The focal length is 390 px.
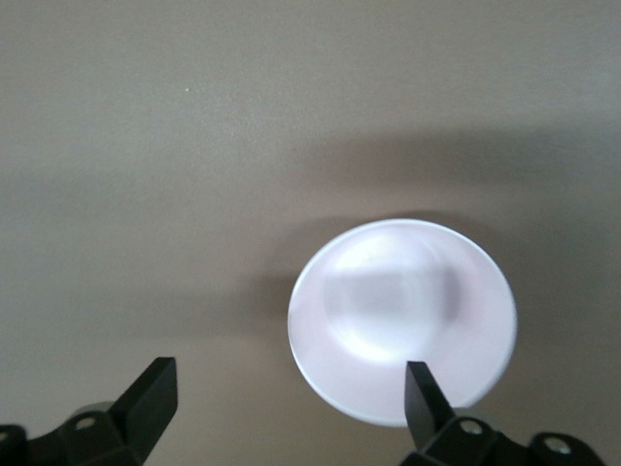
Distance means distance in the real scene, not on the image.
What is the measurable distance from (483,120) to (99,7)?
0.230 metres

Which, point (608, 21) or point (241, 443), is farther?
point (241, 443)

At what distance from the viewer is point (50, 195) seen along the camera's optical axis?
0.837 ft

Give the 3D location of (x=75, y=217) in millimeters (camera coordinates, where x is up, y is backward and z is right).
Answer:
(10, -257, -154)

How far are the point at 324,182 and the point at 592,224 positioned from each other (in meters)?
0.161

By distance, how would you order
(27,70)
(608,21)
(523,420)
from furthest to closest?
(523,420), (27,70), (608,21)

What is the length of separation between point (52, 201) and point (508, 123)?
0.938 feet

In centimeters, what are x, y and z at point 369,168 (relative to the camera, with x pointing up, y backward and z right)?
(3.8, -23.4, 3.5)

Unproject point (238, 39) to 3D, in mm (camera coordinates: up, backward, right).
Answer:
(111, -224, -41)

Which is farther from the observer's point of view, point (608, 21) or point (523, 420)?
point (523, 420)

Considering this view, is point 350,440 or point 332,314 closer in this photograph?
point 332,314

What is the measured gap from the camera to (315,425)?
0.277m

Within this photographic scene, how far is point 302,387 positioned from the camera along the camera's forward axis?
0.271 meters

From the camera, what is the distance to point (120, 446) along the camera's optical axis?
9.0cm

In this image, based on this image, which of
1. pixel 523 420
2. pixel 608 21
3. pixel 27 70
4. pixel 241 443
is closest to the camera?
pixel 608 21

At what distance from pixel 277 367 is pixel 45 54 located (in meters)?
0.243

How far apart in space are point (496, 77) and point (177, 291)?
0.234 metres

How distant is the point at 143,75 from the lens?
0.233m

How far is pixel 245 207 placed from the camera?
24.6cm

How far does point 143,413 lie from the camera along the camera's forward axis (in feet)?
0.406

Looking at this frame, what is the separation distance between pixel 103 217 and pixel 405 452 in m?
0.263

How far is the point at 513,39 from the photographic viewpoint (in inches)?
8.33

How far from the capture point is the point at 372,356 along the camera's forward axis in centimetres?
25.7
